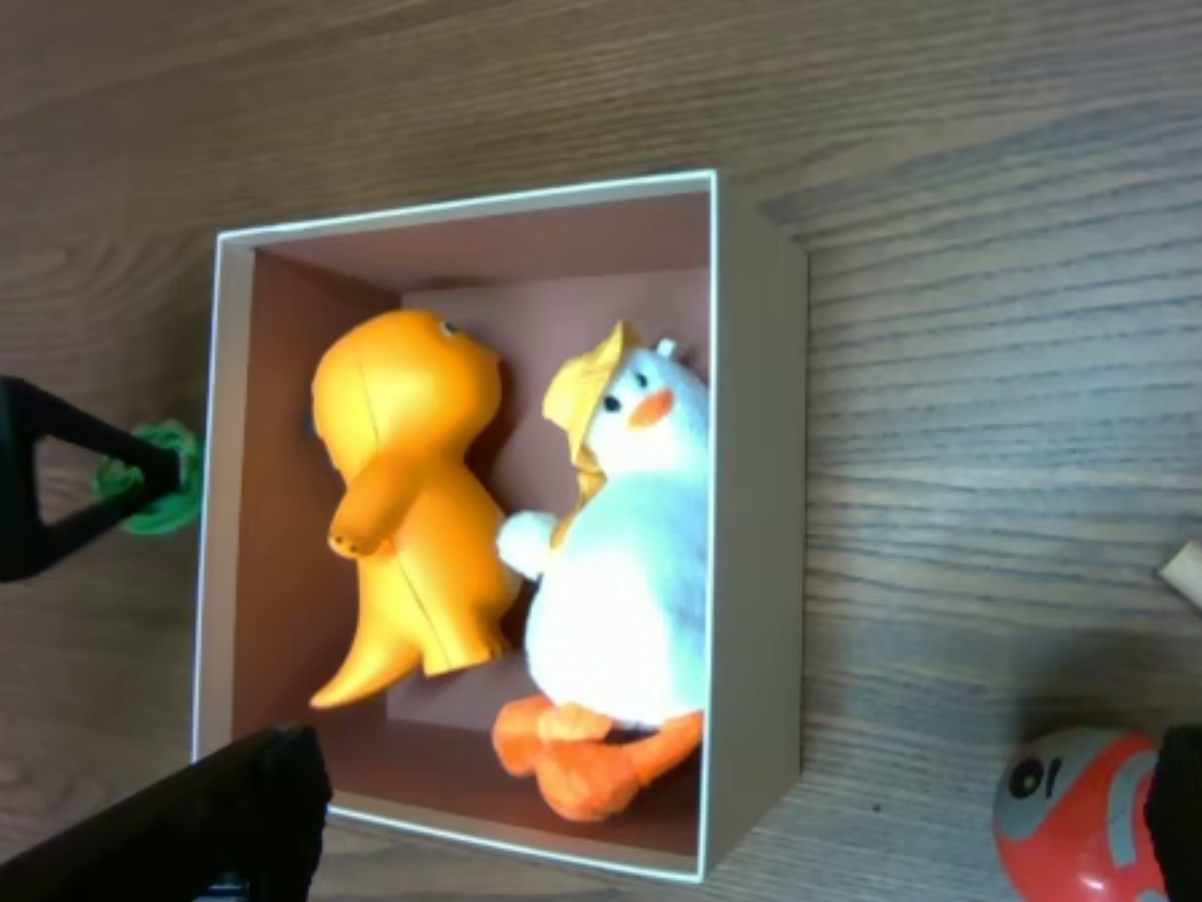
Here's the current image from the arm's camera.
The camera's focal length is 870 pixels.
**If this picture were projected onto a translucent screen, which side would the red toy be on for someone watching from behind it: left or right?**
left

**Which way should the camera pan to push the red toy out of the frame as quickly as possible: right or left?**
left

